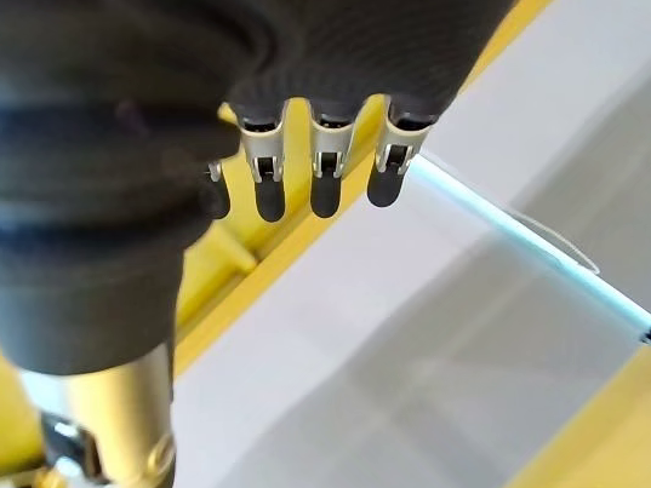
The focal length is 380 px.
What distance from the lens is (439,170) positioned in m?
0.787

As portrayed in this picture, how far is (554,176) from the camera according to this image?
0.753m

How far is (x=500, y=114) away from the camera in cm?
79.5

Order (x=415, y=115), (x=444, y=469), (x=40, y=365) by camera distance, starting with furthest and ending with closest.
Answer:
(x=444, y=469), (x=415, y=115), (x=40, y=365)

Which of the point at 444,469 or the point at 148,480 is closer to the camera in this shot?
the point at 148,480

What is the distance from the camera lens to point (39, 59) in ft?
0.143

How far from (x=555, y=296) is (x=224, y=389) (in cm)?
62.6

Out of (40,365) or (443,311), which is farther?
(443,311)

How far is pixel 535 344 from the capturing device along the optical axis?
68.5 cm

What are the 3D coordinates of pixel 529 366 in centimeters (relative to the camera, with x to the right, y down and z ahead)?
(34.9, 21.2, 67.5)

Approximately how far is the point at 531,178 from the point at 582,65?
9.74 inches

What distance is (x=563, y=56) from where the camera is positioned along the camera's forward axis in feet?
2.662

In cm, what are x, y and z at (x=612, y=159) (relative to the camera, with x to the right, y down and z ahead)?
(51.3, -14.9, 74.9)

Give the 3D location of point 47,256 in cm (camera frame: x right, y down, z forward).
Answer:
(-4.2, 0.2, 5.5)

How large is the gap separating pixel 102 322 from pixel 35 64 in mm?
41

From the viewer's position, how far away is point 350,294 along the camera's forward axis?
739 mm

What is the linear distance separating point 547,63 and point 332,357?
2.305 ft

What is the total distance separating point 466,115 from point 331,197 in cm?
68.6

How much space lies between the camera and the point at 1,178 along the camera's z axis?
0.049 m

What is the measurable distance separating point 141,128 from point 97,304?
3.1 cm

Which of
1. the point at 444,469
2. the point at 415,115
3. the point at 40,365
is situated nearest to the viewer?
the point at 40,365

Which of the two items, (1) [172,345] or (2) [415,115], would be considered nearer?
(1) [172,345]

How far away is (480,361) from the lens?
687 millimetres
